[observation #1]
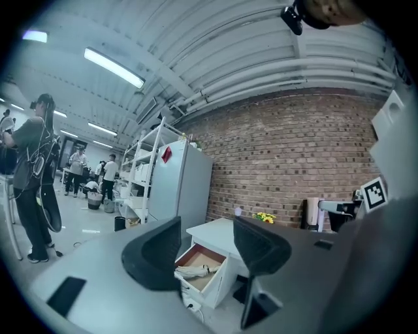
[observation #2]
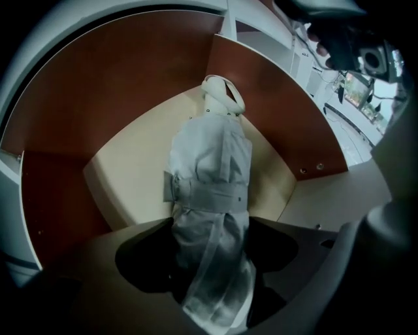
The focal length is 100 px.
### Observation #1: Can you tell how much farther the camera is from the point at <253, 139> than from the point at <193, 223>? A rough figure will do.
16 centimetres

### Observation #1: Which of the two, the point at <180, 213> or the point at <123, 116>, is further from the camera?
the point at <123, 116>

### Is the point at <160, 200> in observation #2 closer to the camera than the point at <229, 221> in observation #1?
yes

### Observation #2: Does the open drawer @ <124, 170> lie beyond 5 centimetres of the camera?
yes

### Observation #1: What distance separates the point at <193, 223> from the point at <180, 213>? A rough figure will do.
26 centimetres

